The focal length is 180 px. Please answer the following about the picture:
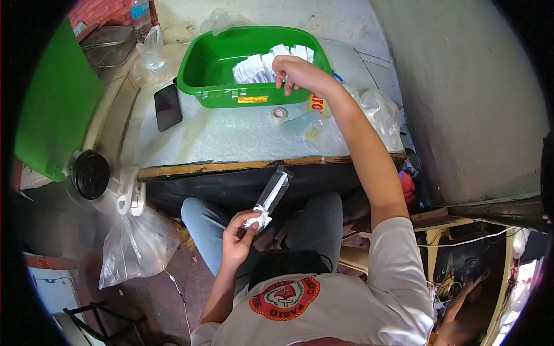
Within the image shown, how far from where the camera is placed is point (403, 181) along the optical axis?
102.0cm

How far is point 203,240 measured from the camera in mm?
473

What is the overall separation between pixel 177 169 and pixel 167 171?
2.7 centimetres

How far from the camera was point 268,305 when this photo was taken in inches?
9.92

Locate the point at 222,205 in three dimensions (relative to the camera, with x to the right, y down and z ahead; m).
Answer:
(-0.219, 0.099, 0.587)

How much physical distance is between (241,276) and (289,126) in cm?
45.9

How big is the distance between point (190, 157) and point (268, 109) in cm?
24.4

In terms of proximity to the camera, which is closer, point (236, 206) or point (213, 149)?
point (213, 149)

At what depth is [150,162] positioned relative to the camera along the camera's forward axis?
37.3cm

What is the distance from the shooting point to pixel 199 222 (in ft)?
1.582

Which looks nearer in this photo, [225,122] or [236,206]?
[225,122]

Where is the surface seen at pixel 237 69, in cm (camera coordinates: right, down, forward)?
(-13.9, -31.6, 43.8)

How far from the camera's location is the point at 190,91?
316mm

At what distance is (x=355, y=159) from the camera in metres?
0.297

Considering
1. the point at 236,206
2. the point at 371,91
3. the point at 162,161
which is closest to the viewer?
the point at 162,161

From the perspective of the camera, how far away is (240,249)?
1.086 ft

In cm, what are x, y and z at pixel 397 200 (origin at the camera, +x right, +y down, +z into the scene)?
(19.5, 4.0, 26.1)

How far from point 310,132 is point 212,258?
0.465 metres

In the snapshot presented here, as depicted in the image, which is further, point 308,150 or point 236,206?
point 236,206

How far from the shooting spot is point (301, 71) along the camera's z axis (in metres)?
0.245

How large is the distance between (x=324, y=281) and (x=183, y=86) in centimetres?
51.6

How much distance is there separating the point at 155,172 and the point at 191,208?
0.181 m

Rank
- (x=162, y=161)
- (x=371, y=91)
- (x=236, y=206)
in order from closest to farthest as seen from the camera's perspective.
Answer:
1. (x=162, y=161)
2. (x=371, y=91)
3. (x=236, y=206)
